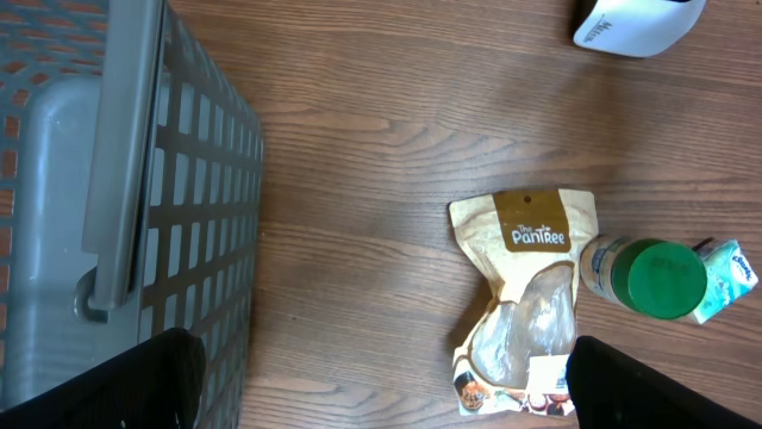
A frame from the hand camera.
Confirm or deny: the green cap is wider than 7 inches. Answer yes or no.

no

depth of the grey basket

about 5.1 inches

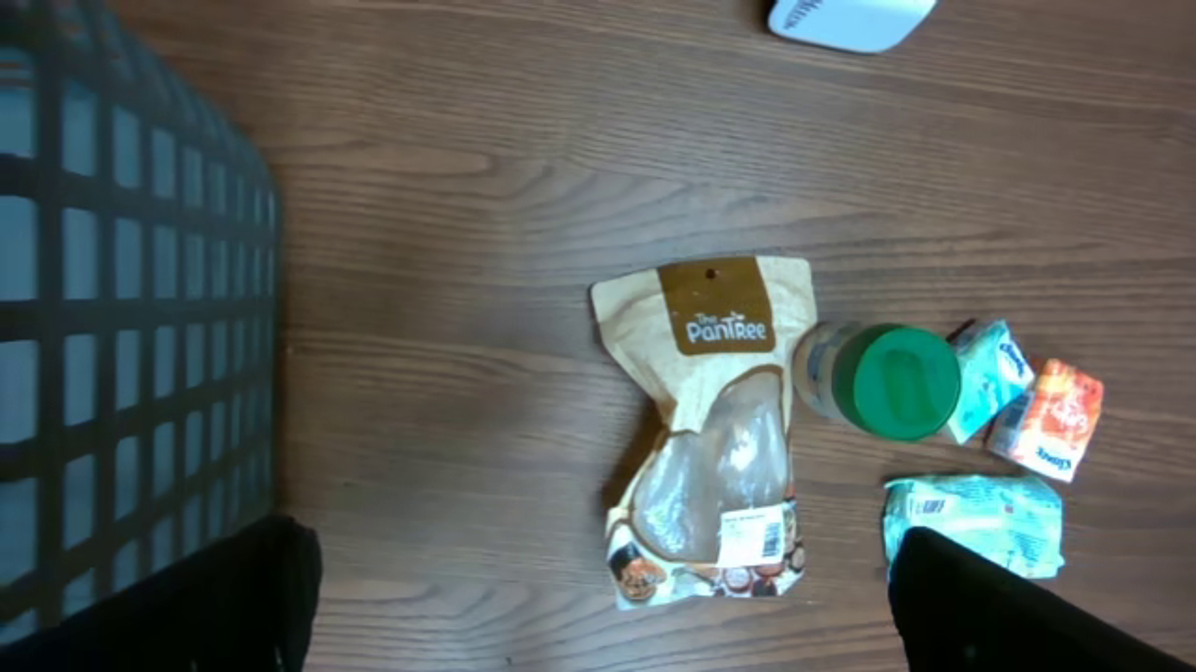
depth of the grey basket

about 7.9 inches

